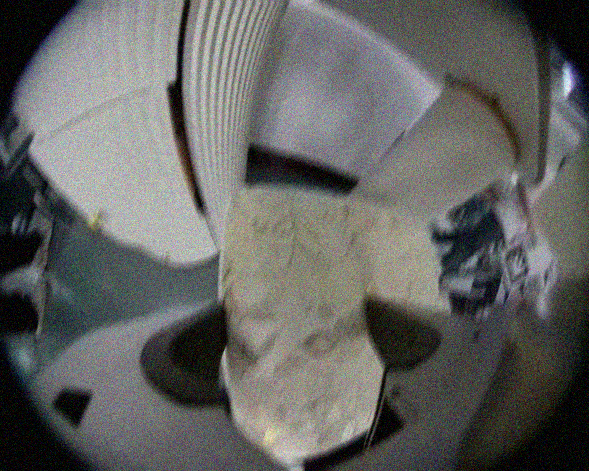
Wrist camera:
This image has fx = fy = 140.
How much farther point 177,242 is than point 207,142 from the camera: 94 mm.
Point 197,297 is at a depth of 358 mm.
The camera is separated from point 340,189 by 859 mm.
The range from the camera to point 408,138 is 282 mm.
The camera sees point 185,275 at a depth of 369 mm.
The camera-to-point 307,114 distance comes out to 490 mm.
